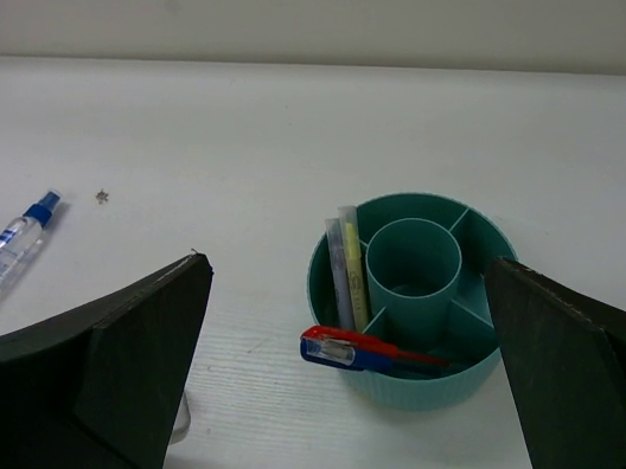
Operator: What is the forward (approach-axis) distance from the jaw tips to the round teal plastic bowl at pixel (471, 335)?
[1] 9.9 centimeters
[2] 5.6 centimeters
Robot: [2]
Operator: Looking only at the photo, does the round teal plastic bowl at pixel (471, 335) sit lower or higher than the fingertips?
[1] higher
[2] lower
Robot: [2]
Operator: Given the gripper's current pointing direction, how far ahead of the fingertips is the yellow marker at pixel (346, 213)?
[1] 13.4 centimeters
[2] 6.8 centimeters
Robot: [1]
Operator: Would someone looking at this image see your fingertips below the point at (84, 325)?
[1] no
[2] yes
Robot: [1]
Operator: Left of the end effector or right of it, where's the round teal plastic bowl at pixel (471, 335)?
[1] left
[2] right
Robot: [2]
